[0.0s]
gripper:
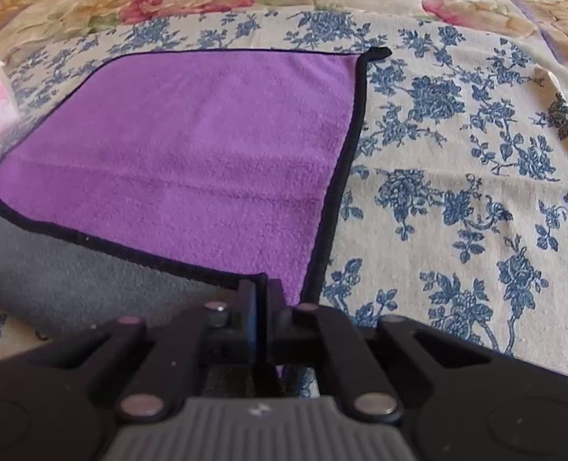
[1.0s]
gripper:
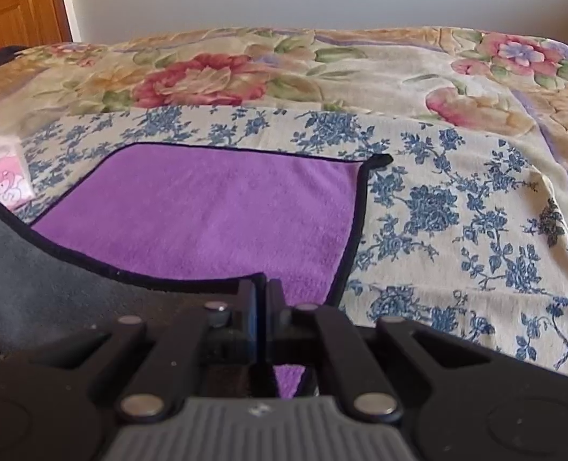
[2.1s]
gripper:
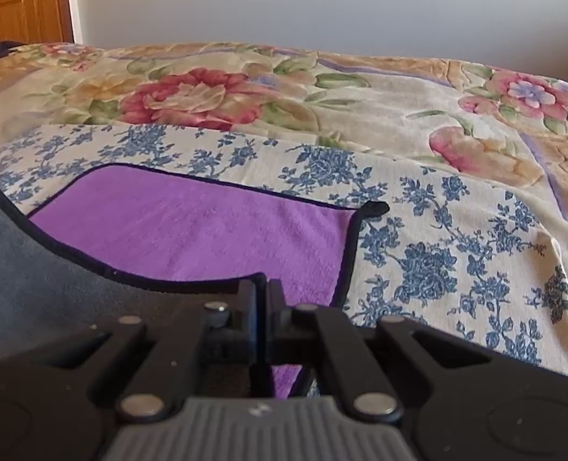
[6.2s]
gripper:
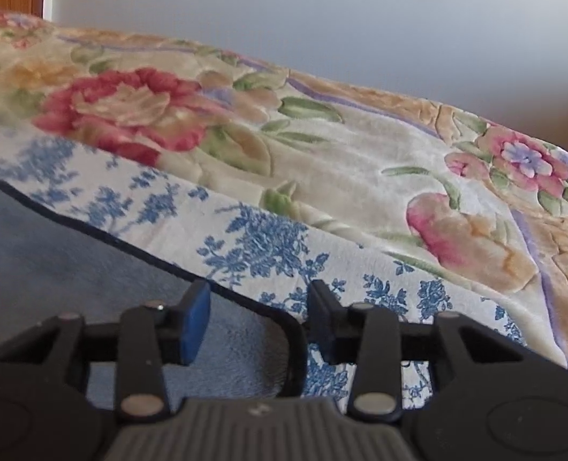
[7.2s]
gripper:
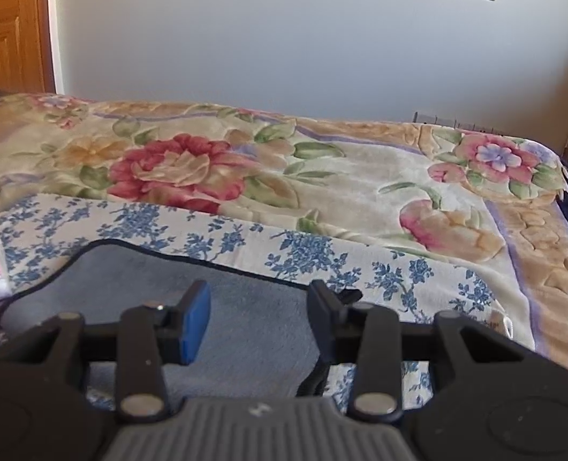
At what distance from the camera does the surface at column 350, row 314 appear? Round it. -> 10 cm.
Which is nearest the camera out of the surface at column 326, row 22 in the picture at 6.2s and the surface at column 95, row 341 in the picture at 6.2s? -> The surface at column 95, row 341 in the picture at 6.2s.
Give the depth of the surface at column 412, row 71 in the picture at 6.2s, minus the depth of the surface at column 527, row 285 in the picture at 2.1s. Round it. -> 100 cm.
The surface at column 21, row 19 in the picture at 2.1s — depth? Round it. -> 127 cm.
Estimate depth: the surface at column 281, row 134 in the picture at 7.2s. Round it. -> 79 cm.
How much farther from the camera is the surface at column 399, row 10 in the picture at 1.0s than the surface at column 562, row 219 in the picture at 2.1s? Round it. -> 97 cm.
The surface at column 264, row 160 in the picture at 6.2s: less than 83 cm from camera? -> Yes.
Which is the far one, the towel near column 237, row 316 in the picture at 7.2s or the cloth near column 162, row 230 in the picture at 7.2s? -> The cloth.
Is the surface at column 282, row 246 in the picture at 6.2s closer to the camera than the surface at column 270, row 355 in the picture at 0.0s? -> No.
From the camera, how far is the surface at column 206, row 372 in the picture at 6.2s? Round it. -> 19 cm.
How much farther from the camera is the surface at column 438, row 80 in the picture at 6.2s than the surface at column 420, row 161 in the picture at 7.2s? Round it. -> 55 cm.
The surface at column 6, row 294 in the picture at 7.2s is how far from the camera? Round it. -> 34 cm.
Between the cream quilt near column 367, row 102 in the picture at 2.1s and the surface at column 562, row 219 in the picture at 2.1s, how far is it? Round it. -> 36 cm.
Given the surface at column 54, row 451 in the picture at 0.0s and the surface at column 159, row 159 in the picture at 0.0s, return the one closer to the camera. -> The surface at column 54, row 451 in the picture at 0.0s.
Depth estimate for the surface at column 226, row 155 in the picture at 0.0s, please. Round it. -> 25 cm.
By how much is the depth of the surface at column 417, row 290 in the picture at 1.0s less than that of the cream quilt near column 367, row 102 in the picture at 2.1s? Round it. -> 36 cm.
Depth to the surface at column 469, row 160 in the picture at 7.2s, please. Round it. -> 72 cm.
